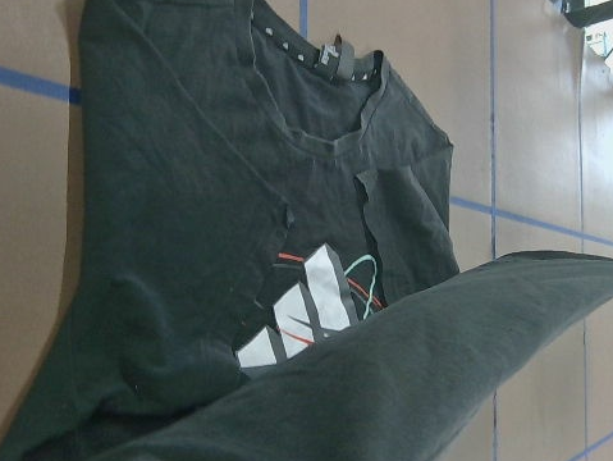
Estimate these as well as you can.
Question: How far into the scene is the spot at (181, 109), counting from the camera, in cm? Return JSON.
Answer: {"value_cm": 41.0}

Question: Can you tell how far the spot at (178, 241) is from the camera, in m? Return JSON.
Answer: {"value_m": 0.403}

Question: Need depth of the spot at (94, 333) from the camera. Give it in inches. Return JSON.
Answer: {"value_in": 13.7}

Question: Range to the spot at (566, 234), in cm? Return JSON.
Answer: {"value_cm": 105.2}

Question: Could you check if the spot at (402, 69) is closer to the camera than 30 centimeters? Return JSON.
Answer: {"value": false}

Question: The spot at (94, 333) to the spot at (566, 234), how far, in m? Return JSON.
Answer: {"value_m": 0.917}

